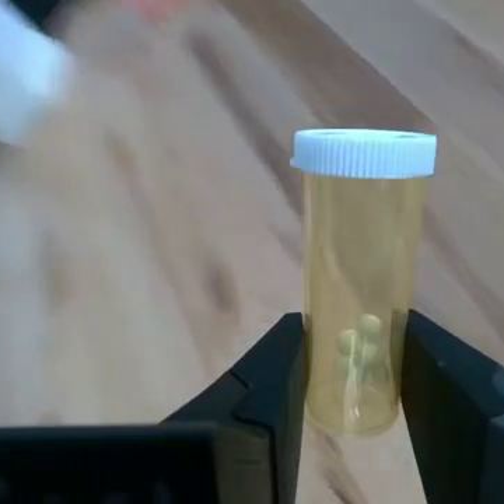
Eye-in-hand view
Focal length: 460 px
(1) Measure the white cap at (x=336, y=153) for me, longest side.
Solution: 1.0 inches
(2) What's the distance from my viewpoint to the small yellow bottle at (x=367, y=167)?
Solution: 3.1 inches
